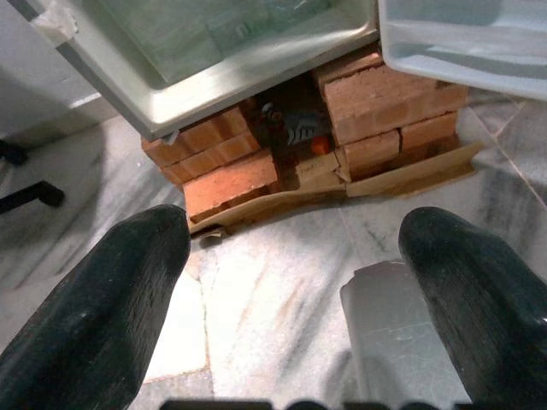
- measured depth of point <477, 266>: 0.066 m.
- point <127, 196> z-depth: 0.893 m.
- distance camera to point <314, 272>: 0.653 m.
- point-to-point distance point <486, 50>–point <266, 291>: 0.509 m.
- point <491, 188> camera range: 0.624 m.
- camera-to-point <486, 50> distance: 0.391 m.
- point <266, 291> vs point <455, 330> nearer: Point <455, 330>.
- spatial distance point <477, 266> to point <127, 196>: 0.929 m.
